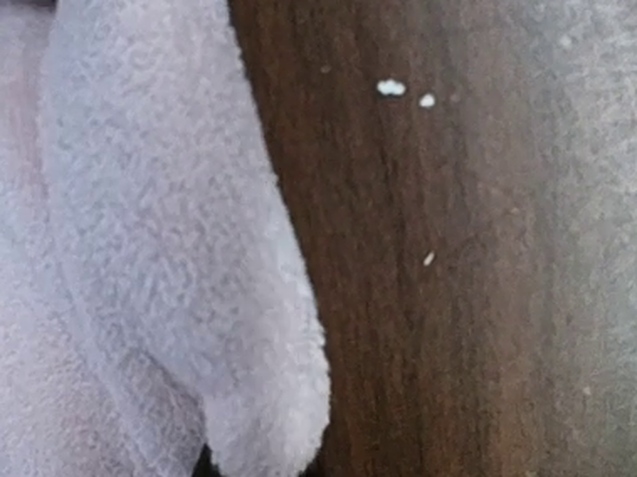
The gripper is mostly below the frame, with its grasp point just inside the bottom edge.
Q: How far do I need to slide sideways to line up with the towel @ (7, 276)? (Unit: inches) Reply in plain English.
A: Lining my fingers up with the towel @ (7, 276) takes a sideways move of 2.2 inches to the left.
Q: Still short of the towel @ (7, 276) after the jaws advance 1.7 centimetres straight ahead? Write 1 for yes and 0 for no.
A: 1
